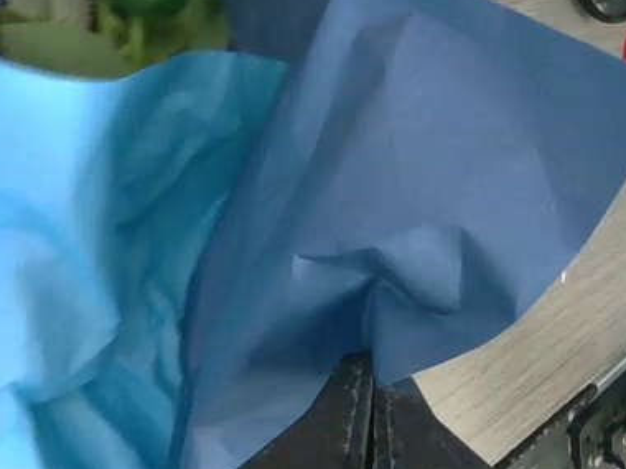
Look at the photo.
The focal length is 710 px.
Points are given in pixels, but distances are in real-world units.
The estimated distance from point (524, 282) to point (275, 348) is 5.1 cm.
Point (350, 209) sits 12.9 cm from the camera.
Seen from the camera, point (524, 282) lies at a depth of 12.0 cm.
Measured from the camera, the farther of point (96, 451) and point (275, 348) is point (96, 451).
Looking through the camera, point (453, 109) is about 12.5 cm away.
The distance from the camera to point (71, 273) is 19.8 cm.
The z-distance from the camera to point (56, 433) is 21.5 cm.
